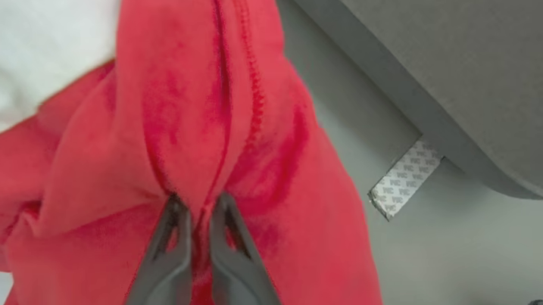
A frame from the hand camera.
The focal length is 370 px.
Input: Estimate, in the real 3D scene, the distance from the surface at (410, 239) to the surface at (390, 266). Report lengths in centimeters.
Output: About 4.5 centimeters, straight-line.
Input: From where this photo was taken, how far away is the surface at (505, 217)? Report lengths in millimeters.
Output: Looks like 531 millimeters.
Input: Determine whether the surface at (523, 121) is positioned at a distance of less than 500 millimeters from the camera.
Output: yes
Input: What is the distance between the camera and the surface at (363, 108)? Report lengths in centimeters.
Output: I'd estimate 51.2 centimeters.
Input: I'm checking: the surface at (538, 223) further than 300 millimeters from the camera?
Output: yes
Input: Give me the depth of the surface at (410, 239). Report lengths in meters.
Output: 0.475 meters from the camera.
